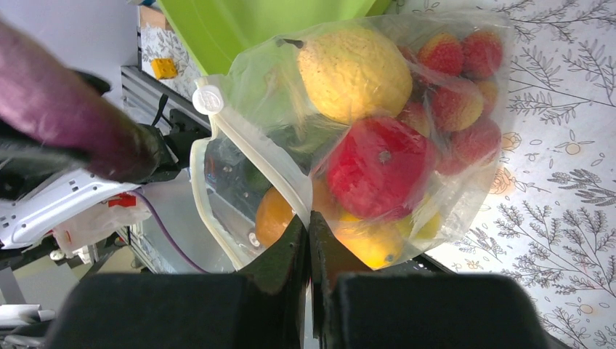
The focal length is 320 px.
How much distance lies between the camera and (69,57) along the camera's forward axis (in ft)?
2.00

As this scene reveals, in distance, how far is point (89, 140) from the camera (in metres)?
0.17

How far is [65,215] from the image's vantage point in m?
0.45

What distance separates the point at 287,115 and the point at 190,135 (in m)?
0.42

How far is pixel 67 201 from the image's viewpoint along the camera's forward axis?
0.44m

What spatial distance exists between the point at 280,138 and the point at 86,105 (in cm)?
10.2

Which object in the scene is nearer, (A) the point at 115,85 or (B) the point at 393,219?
(B) the point at 393,219

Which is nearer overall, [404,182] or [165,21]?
[404,182]

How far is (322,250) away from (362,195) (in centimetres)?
9.0

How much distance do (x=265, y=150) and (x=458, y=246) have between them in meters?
0.28

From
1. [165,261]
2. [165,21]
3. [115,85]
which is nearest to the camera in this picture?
[165,21]

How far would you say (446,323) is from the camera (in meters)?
0.03

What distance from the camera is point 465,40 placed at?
250mm

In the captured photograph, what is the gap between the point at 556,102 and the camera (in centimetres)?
25.3

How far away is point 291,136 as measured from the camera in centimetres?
17.3

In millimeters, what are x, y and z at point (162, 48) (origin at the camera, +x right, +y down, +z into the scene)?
(-274, -239, 574)

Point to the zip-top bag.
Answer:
(250,156)

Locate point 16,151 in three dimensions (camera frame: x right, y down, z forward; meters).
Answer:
(-0.144, -0.013, 0.151)
